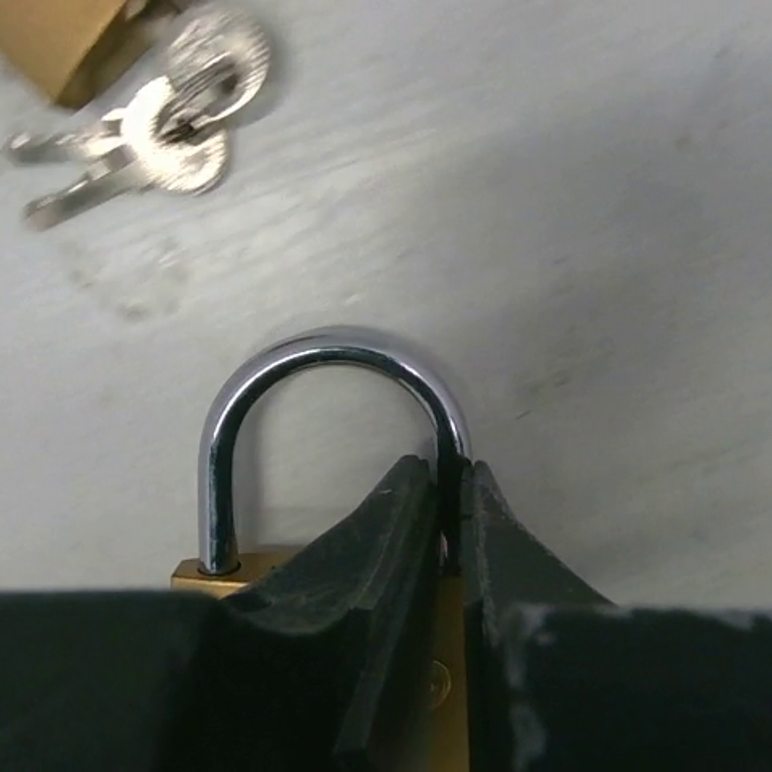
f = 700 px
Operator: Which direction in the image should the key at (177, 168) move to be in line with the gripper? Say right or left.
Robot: right
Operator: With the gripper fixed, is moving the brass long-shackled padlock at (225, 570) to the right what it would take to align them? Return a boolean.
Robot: true
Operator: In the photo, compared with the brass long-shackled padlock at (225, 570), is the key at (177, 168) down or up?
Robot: up
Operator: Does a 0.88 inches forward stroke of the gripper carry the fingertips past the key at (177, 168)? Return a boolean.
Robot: false
